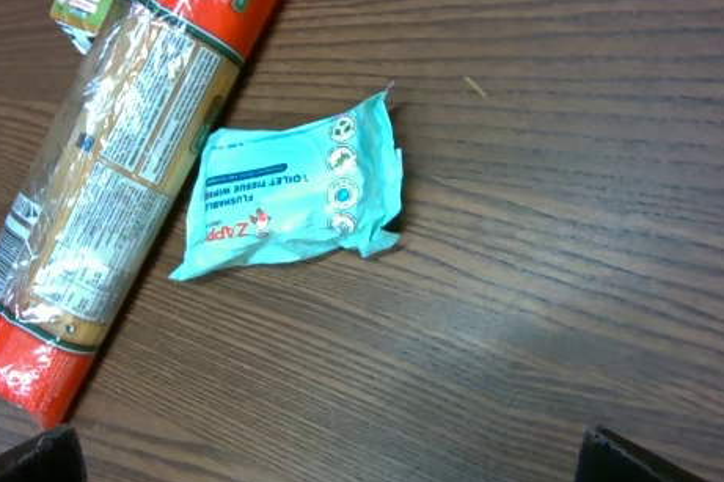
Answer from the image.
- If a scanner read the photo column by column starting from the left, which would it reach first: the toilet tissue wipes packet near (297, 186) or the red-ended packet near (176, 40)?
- The red-ended packet
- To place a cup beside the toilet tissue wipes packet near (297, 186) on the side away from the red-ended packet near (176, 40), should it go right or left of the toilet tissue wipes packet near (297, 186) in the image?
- Right
